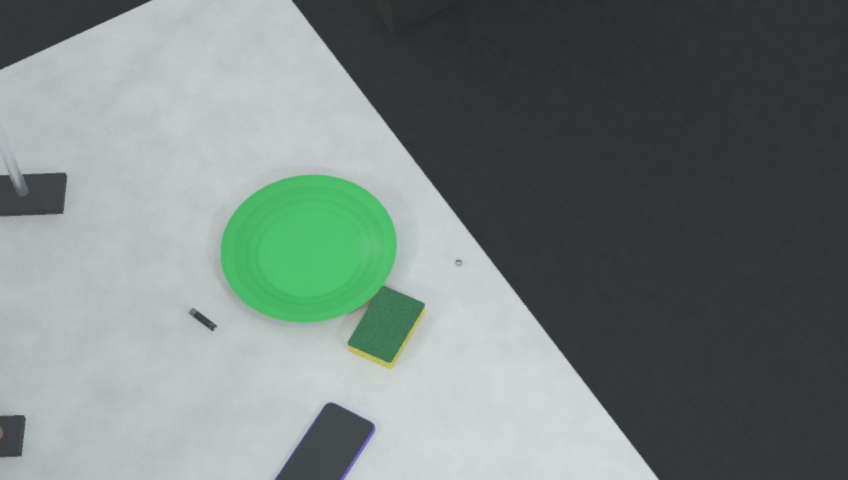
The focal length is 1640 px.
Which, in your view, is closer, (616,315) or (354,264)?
(354,264)

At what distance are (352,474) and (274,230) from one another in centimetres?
39.8

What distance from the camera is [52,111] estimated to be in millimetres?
2470

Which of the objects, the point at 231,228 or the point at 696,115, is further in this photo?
the point at 696,115

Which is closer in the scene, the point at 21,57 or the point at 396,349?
the point at 396,349

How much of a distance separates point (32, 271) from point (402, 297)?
1.730ft

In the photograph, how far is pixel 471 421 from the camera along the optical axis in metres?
2.166

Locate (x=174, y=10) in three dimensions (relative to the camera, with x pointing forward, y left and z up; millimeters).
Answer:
(2575, 391, 359)

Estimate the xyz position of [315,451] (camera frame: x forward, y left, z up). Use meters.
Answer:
(2.139, 0.141, -0.275)

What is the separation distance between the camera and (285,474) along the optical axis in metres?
2.122

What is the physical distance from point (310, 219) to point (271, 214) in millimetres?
56

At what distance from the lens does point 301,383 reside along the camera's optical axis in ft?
7.231

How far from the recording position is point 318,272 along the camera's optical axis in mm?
2295

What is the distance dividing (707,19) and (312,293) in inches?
61.41

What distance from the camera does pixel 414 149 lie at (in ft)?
11.001

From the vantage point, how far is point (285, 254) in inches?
91.08

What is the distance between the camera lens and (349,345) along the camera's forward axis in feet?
7.253

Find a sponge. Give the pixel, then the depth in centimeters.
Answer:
(386,327), 222.0 centimeters
